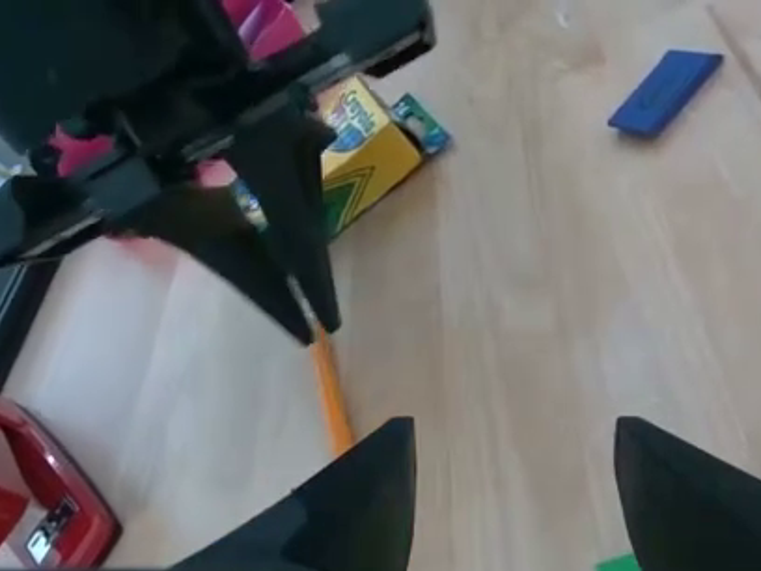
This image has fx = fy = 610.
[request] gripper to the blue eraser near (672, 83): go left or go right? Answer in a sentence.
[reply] The blue eraser near (672, 83) lies to the gripper's right.
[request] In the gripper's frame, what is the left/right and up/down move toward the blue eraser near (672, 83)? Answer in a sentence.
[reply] In the tool frame, pointing the fingers straight at the blue eraser near (672, 83) calls for a shift of 2.8 inches to the right and 2.8 inches up.
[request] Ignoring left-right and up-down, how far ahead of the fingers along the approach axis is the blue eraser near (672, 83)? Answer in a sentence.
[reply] In the pointing direction, the distance still to close between the jaws and the blue eraser near (672, 83) is 6.3 inches.
